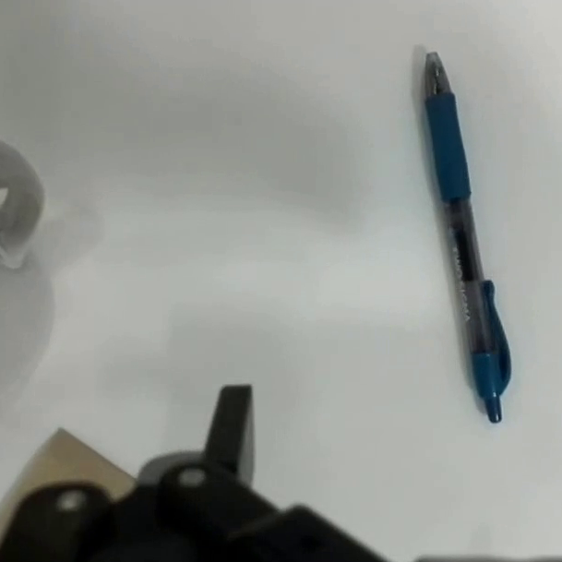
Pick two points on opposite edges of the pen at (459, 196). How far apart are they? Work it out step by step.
Physical size ≈ 14.6 cm
Endpoints: (432, 52), (501, 417)
Apparent size = sqrt((501 - 432)^2 + (417 - 52)^2) = 371 px
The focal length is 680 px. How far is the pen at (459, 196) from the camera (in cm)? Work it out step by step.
Depth = focal length * physical size / apparent size = 680 * 14.6 / 371 = 26.8 cm
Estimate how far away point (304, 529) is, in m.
0.094
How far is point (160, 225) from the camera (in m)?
0.274
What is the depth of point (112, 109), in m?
0.268
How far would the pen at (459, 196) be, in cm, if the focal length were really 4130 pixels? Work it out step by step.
Depth = focal length * physical size / apparent size = 4130 * 14.6 / 371 = 162.5 cm
